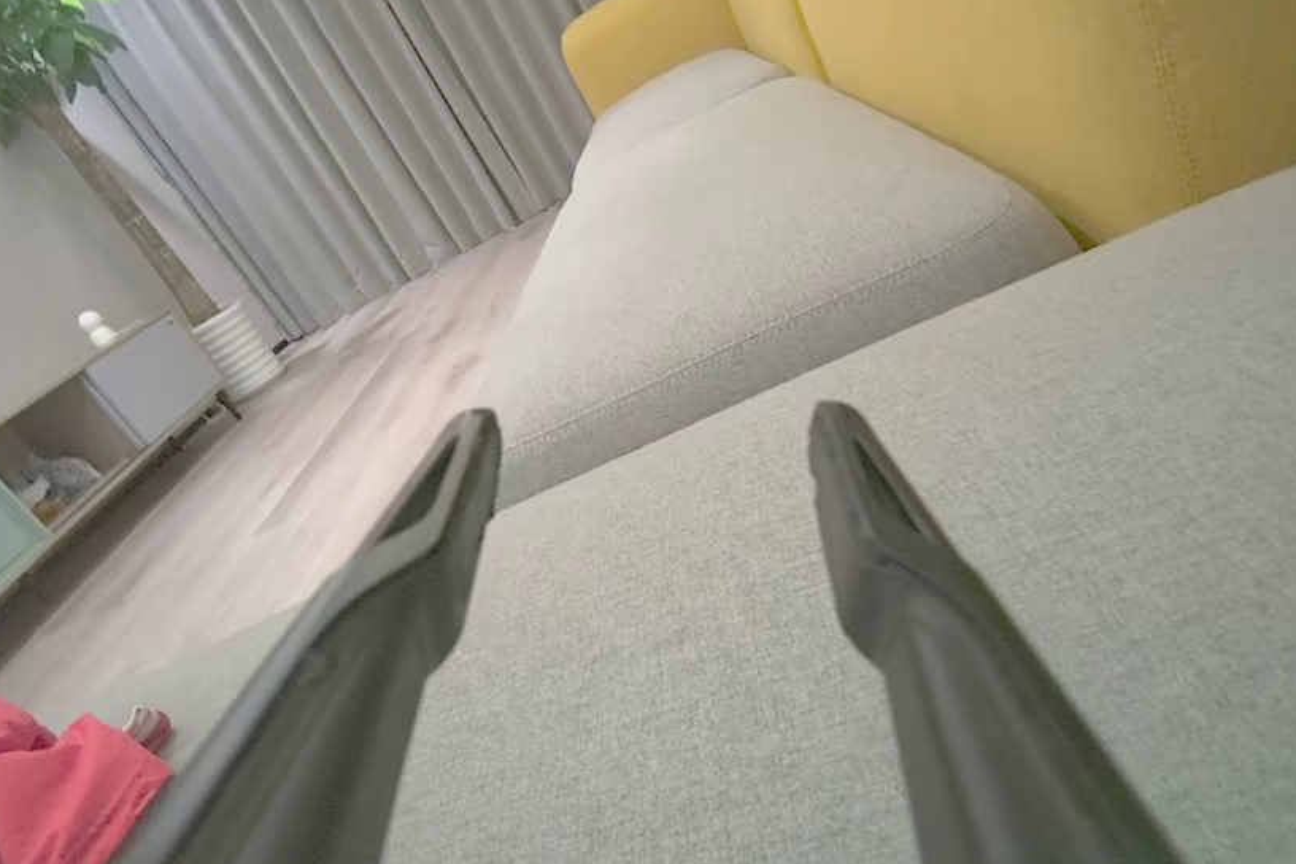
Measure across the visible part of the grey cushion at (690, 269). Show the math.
True span: about 49.4 cm
Endpoints: (495, 356), (955, 152)
Span in pixels = sqrt((955 - 495)^2 + (356 - 152)^2) = 503 px
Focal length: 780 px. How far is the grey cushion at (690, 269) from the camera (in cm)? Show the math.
Distance from the camera = focal length * true span / span in pixels = 780 * 49.4 / 503 = 76.6 cm
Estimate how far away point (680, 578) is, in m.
0.324
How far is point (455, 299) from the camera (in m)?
2.949
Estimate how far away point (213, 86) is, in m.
3.520
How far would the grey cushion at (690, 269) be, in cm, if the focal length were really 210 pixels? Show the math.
Distance from the camera = focal length * true span / span in pixels = 210 * 49.4 / 503 = 20.6 cm
